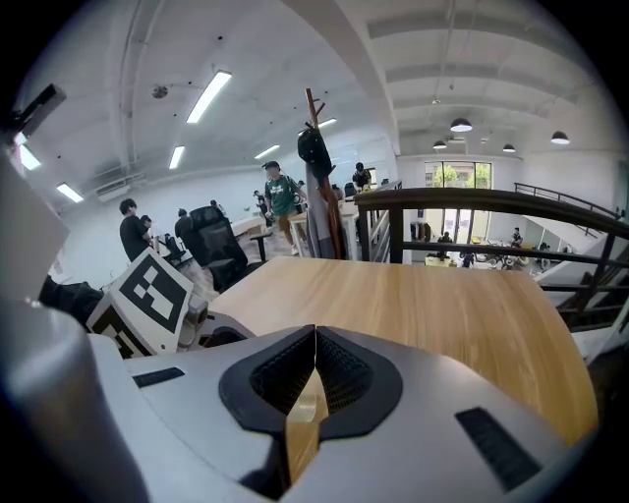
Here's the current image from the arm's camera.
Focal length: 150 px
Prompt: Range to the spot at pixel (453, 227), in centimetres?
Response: 501.9

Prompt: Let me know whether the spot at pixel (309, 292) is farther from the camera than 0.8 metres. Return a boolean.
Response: False

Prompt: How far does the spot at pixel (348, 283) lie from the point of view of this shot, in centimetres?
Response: 49.5

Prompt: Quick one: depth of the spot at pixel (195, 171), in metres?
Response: 3.537

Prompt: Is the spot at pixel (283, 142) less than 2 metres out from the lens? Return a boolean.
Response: False

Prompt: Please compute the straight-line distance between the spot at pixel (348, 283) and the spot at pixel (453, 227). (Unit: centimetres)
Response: 749.1

